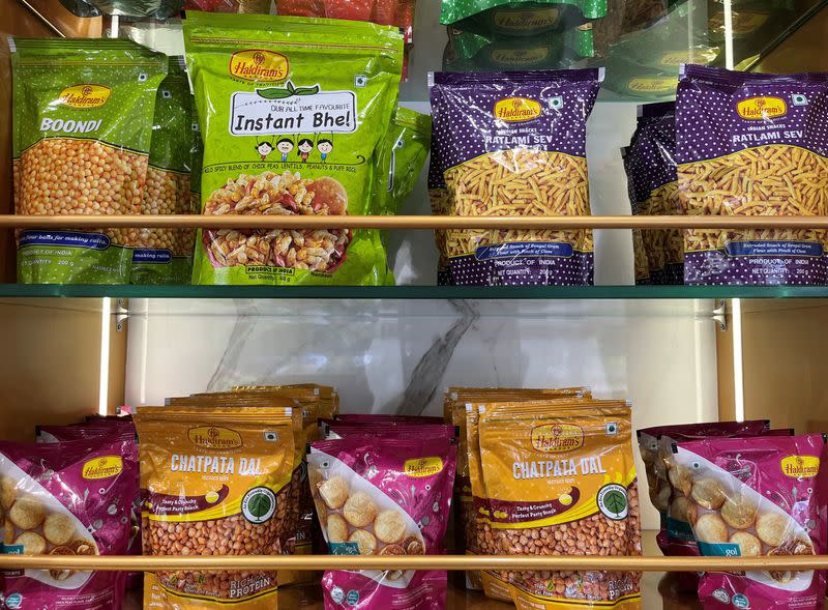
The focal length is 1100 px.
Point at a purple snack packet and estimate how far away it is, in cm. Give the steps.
Location: (515, 171)
Edges: (507, 74), (524, 283)
Size in pixels = √((524 - 507)² + (283 - 74)²) = 210 px
Actual size ≈ 20.0 cm
Distance = focal length · actual size / size in pixels = 1100 · 20.0 / 210 = 104.8 cm
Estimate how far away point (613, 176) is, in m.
1.248
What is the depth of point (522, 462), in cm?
101.0
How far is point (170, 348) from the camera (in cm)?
123.8
